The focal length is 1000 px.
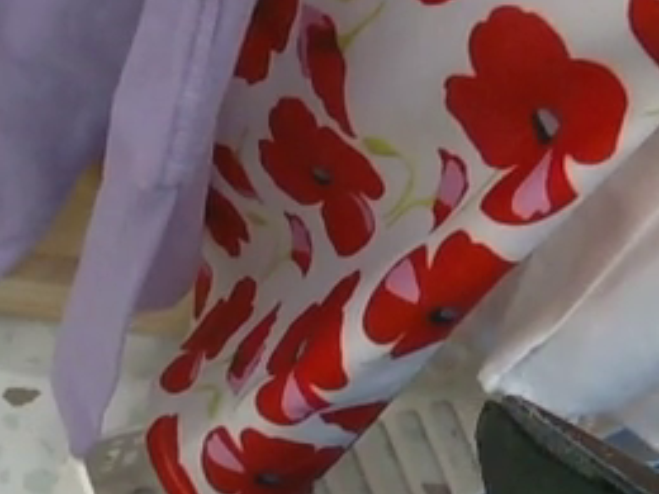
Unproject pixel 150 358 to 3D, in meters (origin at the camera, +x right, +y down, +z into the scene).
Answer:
(-0.103, 0.064, 0.562)

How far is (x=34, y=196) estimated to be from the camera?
418 mm

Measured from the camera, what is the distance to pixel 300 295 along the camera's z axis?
0.410m

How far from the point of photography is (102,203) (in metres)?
0.315

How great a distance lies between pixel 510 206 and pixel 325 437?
0.128 m

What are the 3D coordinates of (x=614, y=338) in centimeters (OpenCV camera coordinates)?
(8.2, 2.7, 30.4)

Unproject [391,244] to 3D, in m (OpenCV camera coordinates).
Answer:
(0.020, -0.001, 0.354)

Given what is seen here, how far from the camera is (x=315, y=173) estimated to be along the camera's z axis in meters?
0.383

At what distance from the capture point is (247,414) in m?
0.377

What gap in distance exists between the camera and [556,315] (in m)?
0.318

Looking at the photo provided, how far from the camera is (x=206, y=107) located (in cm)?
26.8

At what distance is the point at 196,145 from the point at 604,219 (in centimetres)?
12.6

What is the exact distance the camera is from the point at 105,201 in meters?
0.311

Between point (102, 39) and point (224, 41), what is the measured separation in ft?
0.333

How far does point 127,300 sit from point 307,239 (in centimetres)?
10.9

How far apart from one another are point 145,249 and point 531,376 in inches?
5.04

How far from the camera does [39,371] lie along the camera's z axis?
0.537 m

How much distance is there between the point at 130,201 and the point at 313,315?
0.106 meters
